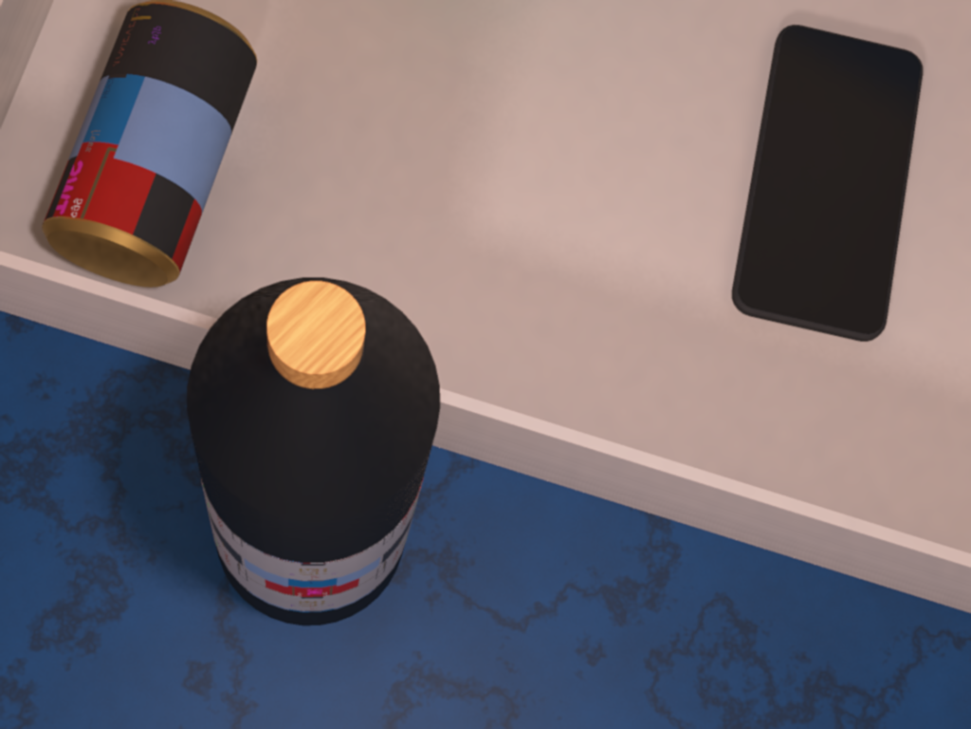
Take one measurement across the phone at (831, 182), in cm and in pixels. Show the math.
Actual span ≈ 7.8 cm
Opposite edges: (753, 169), (904, 196)
Span in pixels = √((904 - 753)² + (196 - 169)²) = 153 px
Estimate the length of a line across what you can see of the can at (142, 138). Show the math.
Actual span ≈ 6.5 cm
Opposite edges: (85, 116), (218, 168)
Span in pixels = √((218 - 85)² + (168 - 116)²) = 143 px
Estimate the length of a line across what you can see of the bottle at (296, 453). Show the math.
Actual span ≈ 8.5 cm
Opposite edges: (200, 474), (437, 424)
Span in pixels = √((437 - 200)² + (474 - 424)²) = 242 px
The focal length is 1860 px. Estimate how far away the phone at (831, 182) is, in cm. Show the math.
Depth = focal length × actual span / span in pixels = 1860 × 7.8 / 153 = 94.8 cm
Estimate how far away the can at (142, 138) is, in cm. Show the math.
Depth = focal length × actual span / span in pixels = 1860 × 6.5 / 143 = 84.5 cm
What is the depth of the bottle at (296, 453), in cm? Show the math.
Depth = focal length × actual span / span in pixels = 1860 × 8.5 / 242 = 65.3 cm
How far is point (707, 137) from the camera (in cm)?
94.2
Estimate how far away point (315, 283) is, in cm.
57.5
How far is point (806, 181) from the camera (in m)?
0.931
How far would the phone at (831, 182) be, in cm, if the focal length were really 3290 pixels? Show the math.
Depth = focal length × actual span / span in pixels = 3290 × 7.8 / 153 = 167.7 cm
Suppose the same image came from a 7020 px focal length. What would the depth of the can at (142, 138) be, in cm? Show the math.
Depth = focal length × actual span / span in pixels = 7020 × 6.5 / 143 = 319.1 cm
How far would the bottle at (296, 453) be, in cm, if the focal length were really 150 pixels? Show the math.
Depth = focal length × actual span / span in pixels = 150 × 8.5 / 242 = 5.3 cm
